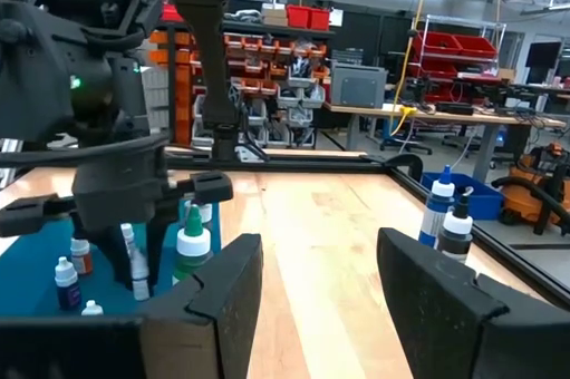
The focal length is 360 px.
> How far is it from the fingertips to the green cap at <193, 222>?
approximately 20.5 centimeters
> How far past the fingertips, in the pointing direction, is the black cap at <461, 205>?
approximately 25.5 centimeters
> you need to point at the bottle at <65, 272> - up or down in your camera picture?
down
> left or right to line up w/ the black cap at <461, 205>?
right
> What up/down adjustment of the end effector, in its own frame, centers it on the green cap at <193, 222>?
down: 8.0 centimeters
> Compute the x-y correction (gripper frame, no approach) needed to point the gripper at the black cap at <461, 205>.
right: 17.7 centimeters; down: 10.5 centimeters
